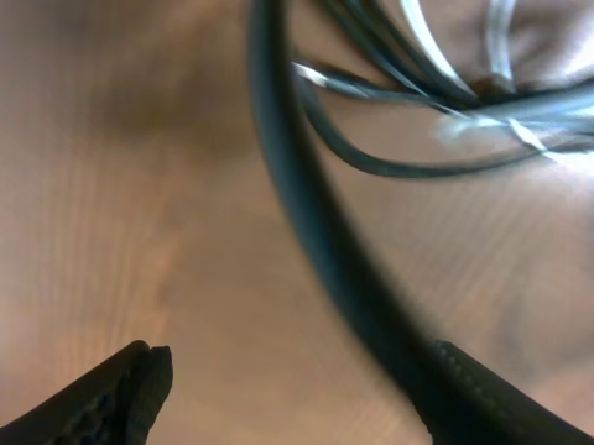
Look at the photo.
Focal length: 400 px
Prompt: Is the spot at <100, 292> nearer to the point the photo was taken from than the spot at <103, 32>? Yes or no?
Response: no

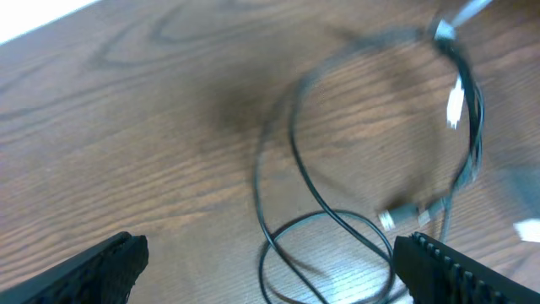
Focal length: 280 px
Prompt: Is the spot at <133, 24> nearer to the point the photo was taken from than the spot at <333, 269>? Yes or no?
Response: no

